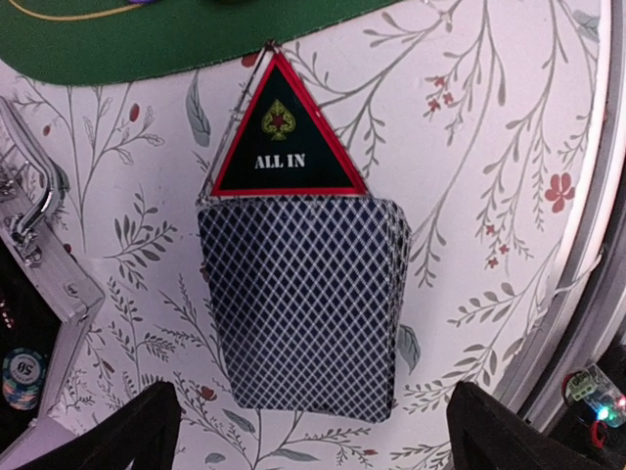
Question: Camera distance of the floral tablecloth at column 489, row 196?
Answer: about 111 millimeters

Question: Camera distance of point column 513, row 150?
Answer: about 104 millimeters

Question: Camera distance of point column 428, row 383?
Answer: about 140 millimeters

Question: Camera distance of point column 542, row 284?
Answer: about 116 millimeters

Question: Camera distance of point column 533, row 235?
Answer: about 111 millimeters

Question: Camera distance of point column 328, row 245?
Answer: about 100 millimeters

